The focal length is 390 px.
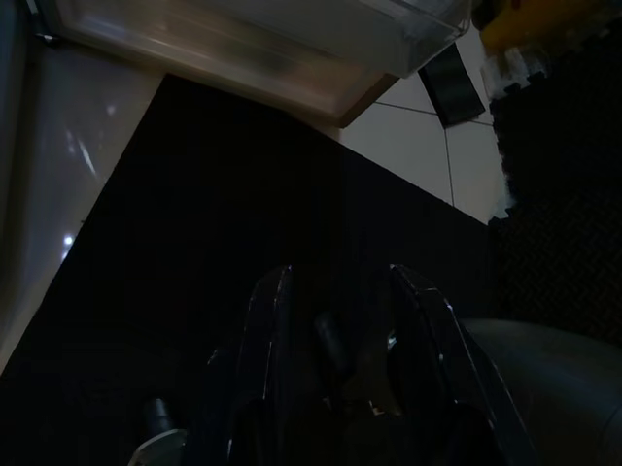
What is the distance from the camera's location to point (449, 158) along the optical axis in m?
0.956

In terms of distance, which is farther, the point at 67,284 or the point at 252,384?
the point at 67,284

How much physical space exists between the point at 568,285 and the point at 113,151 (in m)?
0.942

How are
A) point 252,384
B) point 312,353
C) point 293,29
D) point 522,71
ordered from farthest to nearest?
point 522,71 → point 312,353 → point 293,29 → point 252,384

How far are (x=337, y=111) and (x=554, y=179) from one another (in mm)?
562

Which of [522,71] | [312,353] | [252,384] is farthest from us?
[522,71]

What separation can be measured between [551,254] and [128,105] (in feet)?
3.032

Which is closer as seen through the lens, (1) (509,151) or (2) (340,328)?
(2) (340,328)

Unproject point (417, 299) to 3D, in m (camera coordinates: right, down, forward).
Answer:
(0.024, 0.015, 0.088)

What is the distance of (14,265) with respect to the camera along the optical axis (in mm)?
545

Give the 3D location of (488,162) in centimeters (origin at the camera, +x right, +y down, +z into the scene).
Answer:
(46.1, -19.1, 101.3)

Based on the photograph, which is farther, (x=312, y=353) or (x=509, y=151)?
(x=509, y=151)

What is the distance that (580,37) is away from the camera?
922mm

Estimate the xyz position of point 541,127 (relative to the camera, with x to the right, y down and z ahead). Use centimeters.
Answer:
(57.8, -27.2, 96.8)

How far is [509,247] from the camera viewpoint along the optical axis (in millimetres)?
962

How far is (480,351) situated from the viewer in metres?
0.076

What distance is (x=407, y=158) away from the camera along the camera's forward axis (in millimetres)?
898

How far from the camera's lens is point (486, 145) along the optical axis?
3.337 ft

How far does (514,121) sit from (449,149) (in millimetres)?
232

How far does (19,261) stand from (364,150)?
653 mm

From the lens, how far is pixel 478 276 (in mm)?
900

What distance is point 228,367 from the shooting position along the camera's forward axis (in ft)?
0.237

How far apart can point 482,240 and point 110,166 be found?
2.638ft
